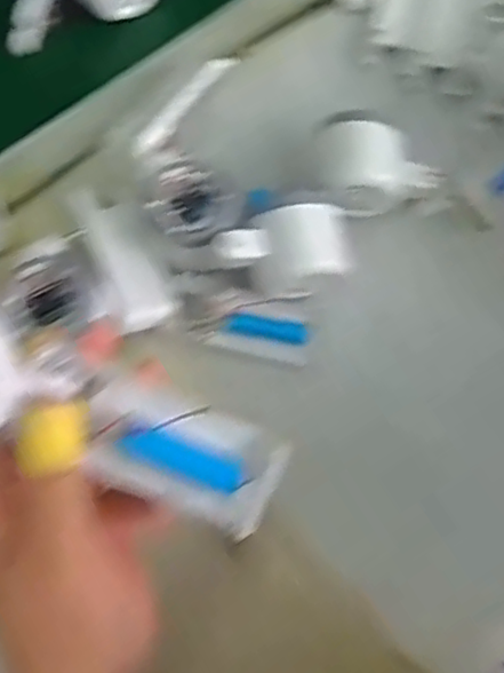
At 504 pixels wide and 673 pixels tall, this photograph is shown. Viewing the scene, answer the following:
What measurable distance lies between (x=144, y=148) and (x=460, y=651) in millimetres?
354

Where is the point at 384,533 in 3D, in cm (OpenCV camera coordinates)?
(7.4, 10.7, 43.8)

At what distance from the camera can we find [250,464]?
316 millimetres

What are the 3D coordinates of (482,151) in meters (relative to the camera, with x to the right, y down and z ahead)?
(0.163, -0.131, 0.516)

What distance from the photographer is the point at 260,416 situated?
1.491ft

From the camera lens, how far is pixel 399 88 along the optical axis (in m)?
0.534

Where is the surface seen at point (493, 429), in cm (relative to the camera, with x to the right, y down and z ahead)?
(14.7, 5.5, 46.9)

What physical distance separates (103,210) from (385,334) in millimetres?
198

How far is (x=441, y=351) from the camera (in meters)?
0.478

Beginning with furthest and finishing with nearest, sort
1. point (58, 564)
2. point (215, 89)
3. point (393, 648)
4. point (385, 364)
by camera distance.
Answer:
1. point (215, 89)
2. point (385, 364)
3. point (393, 648)
4. point (58, 564)

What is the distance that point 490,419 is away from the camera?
0.471m

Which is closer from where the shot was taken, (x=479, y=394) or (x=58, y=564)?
(x=58, y=564)

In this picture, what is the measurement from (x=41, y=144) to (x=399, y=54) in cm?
27.1

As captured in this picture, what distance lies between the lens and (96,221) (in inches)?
19.09

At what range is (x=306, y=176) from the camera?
485 millimetres

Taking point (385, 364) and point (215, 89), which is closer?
point (385, 364)

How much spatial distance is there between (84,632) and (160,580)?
6.52 inches

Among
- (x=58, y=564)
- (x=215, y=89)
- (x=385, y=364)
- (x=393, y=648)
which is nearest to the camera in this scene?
(x=58, y=564)

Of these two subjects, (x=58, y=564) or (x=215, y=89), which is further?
(x=215, y=89)

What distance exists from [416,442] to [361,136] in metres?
0.194

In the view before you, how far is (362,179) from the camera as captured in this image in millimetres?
482

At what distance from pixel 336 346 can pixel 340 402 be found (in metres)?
0.034

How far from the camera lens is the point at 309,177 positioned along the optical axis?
0.485 meters
